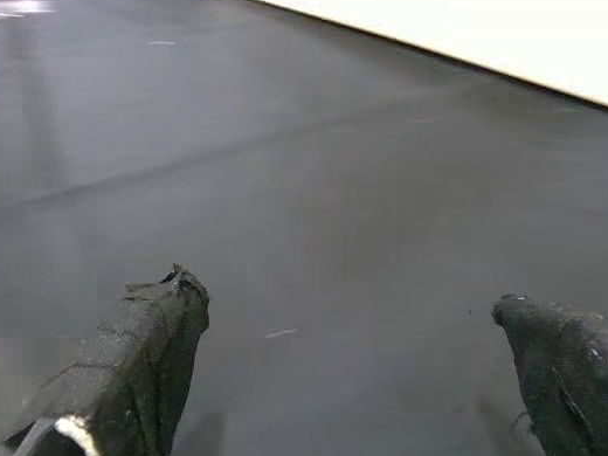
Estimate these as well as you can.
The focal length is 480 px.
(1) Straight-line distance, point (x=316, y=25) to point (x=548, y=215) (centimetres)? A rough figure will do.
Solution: about 27 centimetres
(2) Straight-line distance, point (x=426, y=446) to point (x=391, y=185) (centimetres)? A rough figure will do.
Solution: about 13 centimetres
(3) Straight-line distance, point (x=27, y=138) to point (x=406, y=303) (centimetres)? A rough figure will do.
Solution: about 23 centimetres
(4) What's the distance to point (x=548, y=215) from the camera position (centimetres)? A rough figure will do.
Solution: about 20 centimetres
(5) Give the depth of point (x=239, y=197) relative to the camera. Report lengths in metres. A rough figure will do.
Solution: about 0.23 metres
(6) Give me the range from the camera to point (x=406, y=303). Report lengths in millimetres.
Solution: about 167 millimetres
